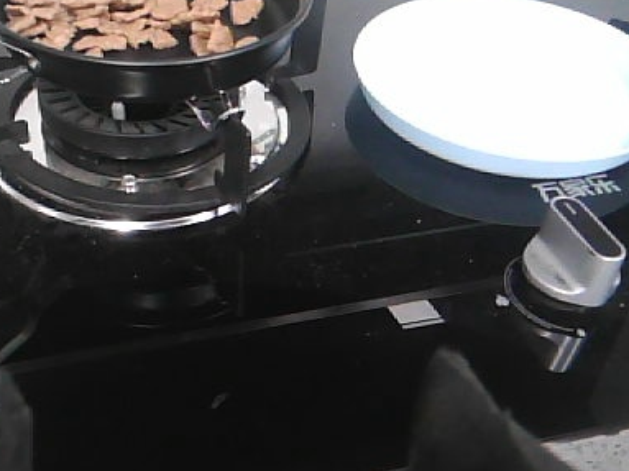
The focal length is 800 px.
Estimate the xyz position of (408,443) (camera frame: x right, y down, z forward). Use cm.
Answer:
(3.6, 8.0, 31.4)

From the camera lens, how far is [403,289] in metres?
0.376

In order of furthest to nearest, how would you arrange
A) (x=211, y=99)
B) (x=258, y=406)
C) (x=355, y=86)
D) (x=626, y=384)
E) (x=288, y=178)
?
1. (x=355, y=86)
2. (x=288, y=178)
3. (x=211, y=99)
4. (x=626, y=384)
5. (x=258, y=406)

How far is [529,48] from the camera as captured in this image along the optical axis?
538mm

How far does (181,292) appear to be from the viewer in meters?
0.362

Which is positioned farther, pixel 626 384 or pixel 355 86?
pixel 355 86

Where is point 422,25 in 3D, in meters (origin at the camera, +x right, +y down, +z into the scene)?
(0.069, -0.136, 0.536)

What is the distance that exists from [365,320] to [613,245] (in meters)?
0.107

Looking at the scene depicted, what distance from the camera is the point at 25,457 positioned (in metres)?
0.104

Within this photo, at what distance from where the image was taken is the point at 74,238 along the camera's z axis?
38.1cm

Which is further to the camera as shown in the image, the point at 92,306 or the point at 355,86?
the point at 355,86

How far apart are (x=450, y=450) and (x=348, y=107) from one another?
40.0 cm

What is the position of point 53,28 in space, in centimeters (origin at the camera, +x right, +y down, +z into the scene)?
(-13.1, -10.4, 39.8)

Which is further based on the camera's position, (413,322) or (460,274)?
(460,274)

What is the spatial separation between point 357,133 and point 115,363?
21.0 centimetres

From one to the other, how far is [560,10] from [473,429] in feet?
1.625

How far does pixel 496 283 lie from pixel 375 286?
0.057 m

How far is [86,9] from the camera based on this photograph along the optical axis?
405 millimetres

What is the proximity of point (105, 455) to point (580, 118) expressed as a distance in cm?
33.4

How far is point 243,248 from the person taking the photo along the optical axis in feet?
1.269

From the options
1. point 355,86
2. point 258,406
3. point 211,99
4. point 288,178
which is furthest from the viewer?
point 355,86

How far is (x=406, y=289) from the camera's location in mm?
376

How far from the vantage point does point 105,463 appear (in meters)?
0.292
